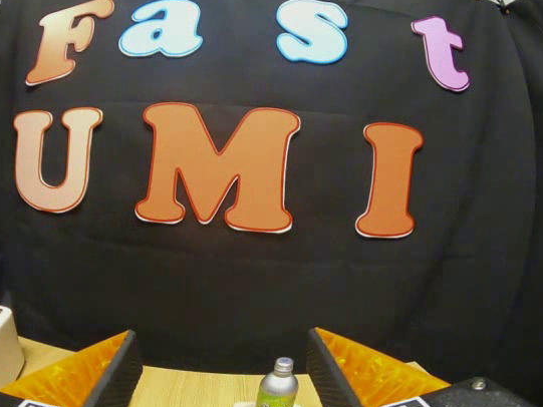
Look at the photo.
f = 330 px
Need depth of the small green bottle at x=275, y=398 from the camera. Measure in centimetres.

41.5 centimetres or so.

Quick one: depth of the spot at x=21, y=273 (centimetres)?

The depth is 73.3 centimetres.

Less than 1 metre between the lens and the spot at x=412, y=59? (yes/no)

yes

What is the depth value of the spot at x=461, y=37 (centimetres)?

Its depth is about 75.6 centimetres.

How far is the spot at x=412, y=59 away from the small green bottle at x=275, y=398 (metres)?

Somewhere around 0.924 metres.

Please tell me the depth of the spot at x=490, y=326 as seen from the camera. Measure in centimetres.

Estimated at 79.4 centimetres.

